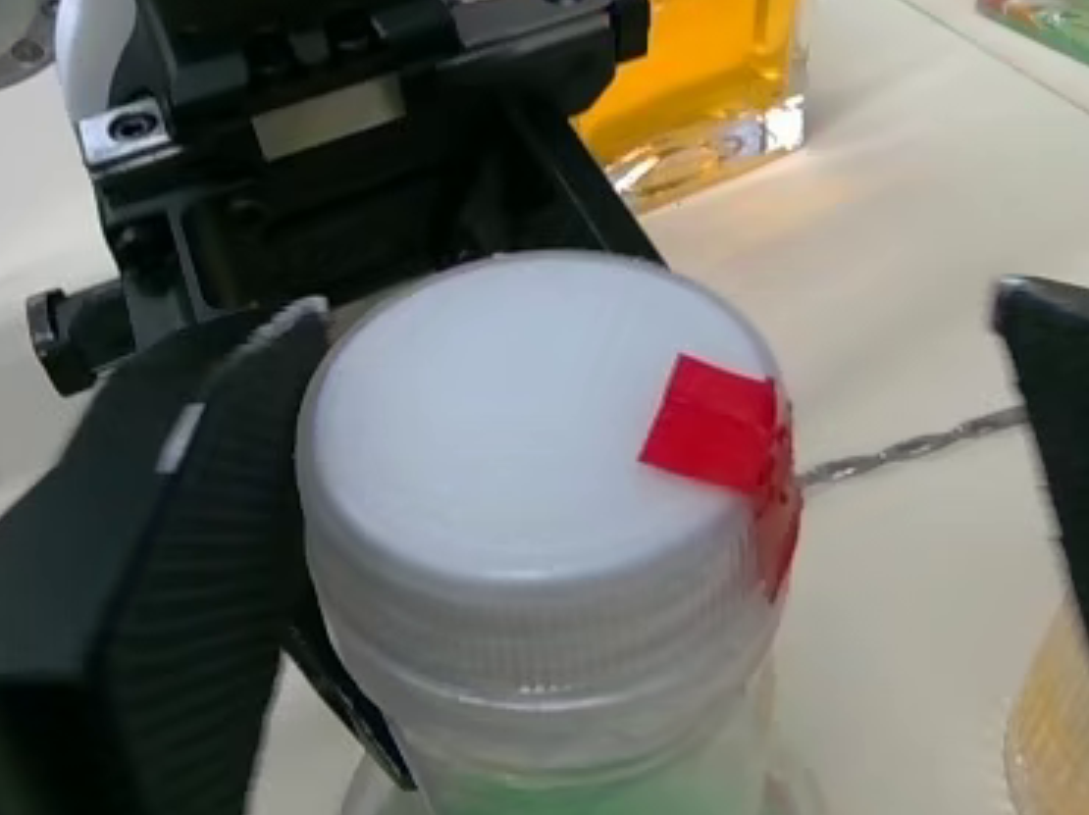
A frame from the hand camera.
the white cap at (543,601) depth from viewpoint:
78 mm
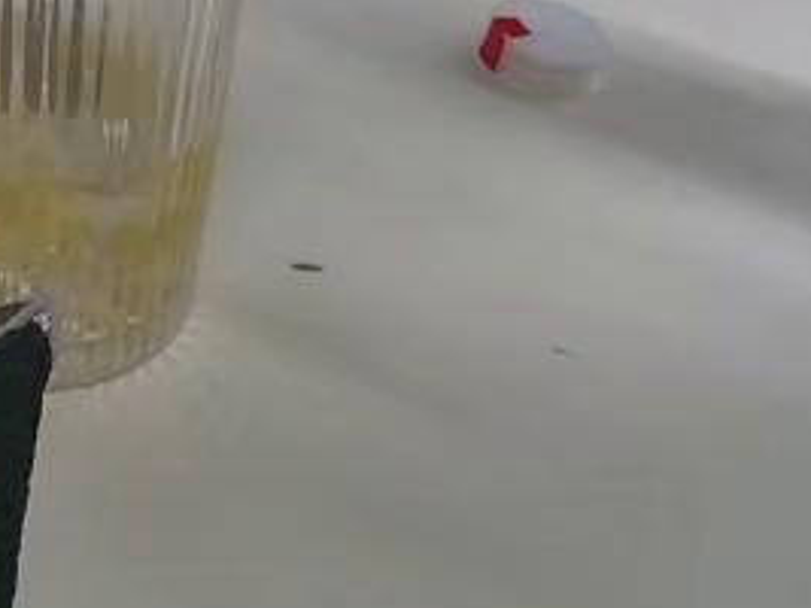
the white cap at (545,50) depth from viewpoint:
374 mm
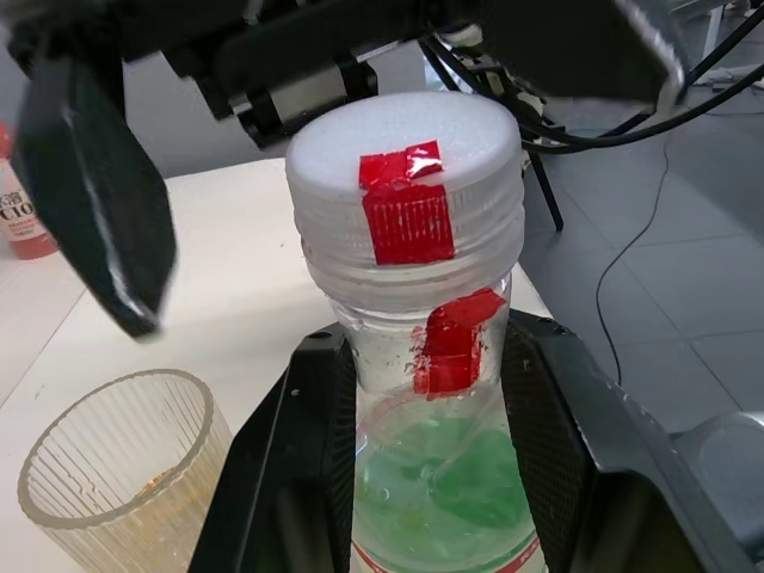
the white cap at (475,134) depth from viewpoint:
66 mm
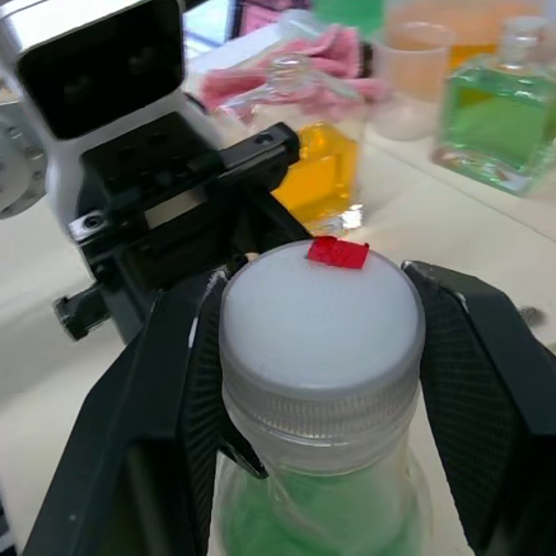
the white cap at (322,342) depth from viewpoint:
80 mm
